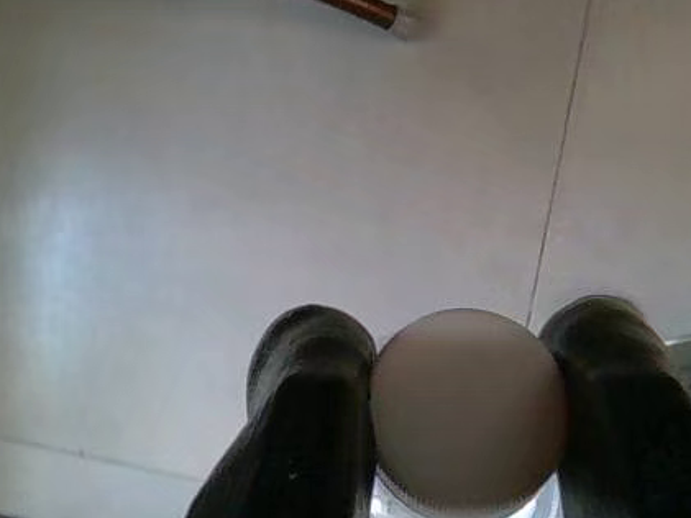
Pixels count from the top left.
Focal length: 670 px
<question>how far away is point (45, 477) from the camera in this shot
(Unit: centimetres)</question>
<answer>It's 76.3 centimetres away.</answer>
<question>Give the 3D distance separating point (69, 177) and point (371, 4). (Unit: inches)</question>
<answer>Best guess: 14.2 inches.</answer>
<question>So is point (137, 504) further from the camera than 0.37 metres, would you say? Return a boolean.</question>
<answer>True</answer>
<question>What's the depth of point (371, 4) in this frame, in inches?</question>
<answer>Estimated at 23.3 inches.</answer>
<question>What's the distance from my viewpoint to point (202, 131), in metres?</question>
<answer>Around 0.691 metres.</answer>
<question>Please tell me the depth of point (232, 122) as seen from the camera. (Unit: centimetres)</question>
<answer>The camera is 68.2 centimetres from point (232, 122).</answer>
